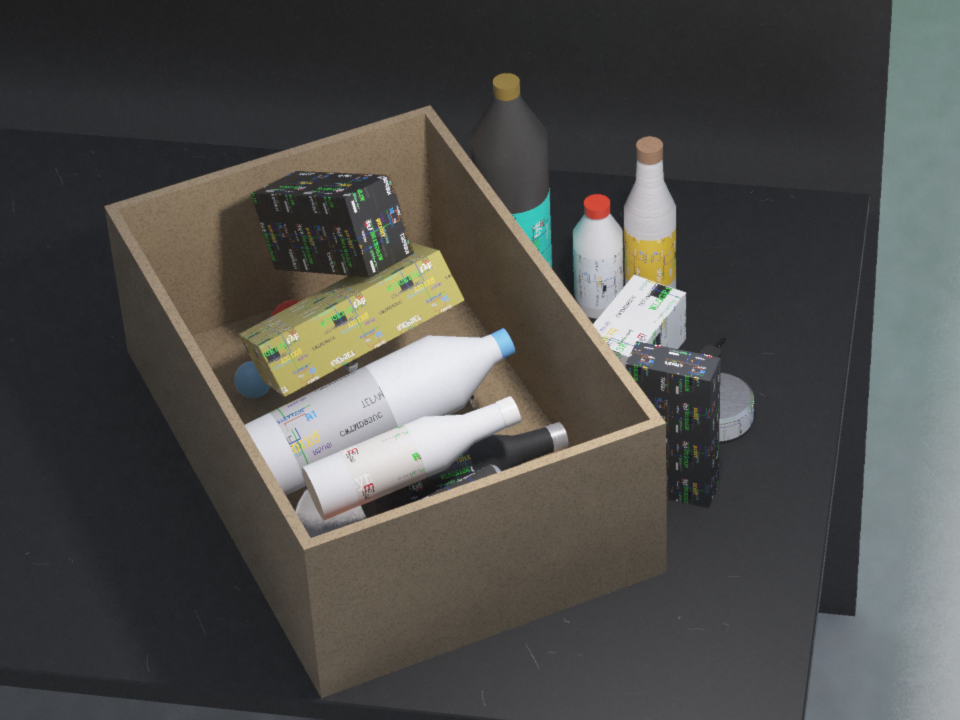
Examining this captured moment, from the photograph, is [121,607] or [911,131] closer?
[121,607]

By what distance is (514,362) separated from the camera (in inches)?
136.87

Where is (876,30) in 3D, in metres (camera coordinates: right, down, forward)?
(0.476, -0.396, 3.636)

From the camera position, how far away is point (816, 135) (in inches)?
147.96

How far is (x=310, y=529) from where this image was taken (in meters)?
3.260

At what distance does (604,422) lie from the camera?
10.638 ft

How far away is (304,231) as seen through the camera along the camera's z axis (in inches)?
131.56

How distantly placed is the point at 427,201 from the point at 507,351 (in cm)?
34.9

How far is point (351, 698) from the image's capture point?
3131mm

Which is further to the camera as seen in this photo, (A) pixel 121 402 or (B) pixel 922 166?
(B) pixel 922 166

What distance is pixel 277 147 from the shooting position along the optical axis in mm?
3923

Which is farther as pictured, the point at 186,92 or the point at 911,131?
the point at 911,131

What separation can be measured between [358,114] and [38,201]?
423 millimetres

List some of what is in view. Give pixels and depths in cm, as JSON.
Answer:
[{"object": "bottle", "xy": [597, 257], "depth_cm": 348.9}]

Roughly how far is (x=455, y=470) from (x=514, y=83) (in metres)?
0.466

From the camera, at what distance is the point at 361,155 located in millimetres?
3495

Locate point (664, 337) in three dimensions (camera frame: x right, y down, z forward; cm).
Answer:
(21.1, -2.6, 345.6)

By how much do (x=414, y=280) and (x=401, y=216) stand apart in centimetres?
8.9
